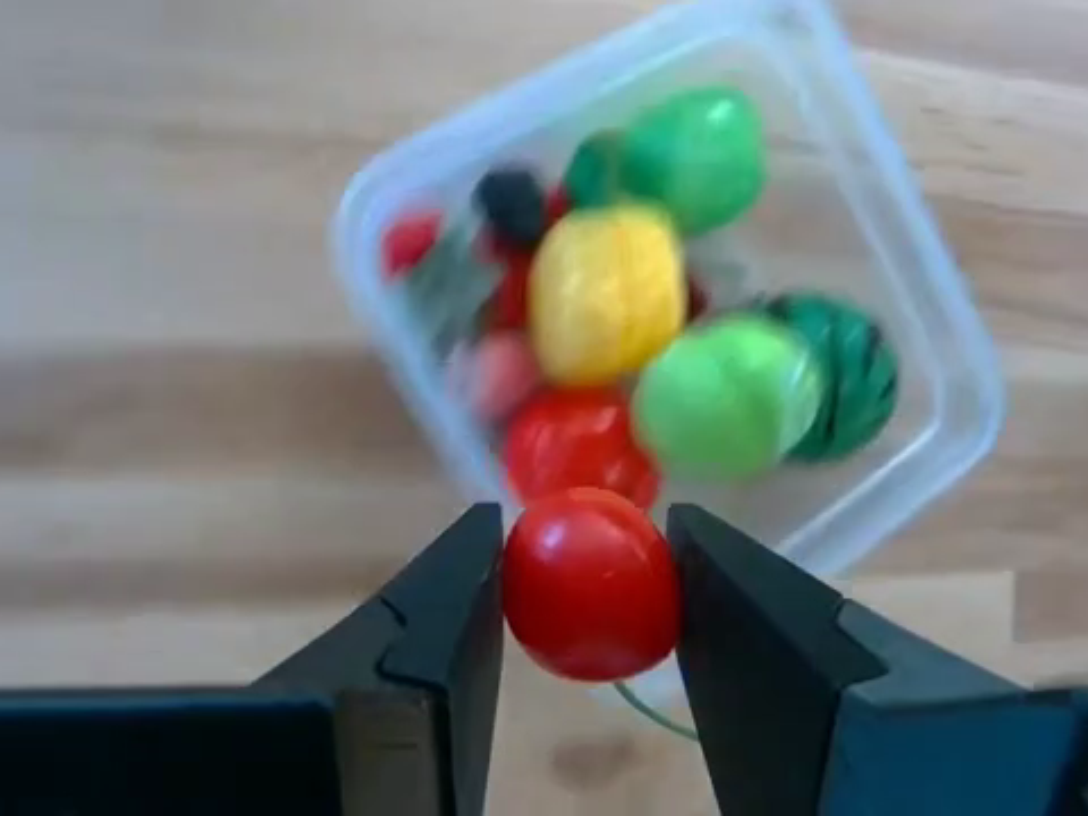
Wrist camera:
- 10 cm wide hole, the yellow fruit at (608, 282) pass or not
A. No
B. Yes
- B. Yes
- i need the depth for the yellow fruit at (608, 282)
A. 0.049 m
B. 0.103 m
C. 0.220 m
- C. 0.220 m
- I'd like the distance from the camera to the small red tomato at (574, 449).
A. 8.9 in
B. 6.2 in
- A. 8.9 in
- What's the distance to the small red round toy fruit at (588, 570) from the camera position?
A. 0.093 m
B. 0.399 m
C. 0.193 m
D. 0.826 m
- A. 0.093 m
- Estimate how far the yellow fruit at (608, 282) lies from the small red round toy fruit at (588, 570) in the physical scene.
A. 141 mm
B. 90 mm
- A. 141 mm
